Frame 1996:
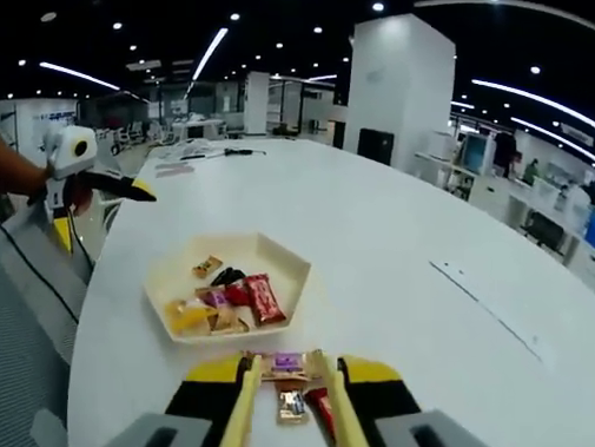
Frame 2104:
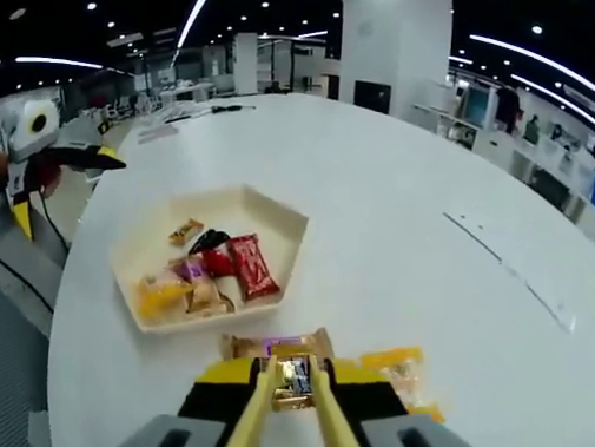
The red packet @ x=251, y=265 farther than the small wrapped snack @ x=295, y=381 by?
0.12 m
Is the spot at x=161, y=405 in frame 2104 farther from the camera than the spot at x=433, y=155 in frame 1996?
no
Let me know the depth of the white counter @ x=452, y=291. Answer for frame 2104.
0.23 m
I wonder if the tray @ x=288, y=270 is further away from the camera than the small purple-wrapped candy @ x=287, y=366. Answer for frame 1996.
yes
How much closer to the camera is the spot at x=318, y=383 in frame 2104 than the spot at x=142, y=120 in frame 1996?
5.30 m
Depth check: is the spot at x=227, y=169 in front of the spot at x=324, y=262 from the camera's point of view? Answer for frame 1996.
no
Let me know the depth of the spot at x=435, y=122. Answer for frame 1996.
2.72 m
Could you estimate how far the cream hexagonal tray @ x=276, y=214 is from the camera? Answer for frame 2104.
0.29 m
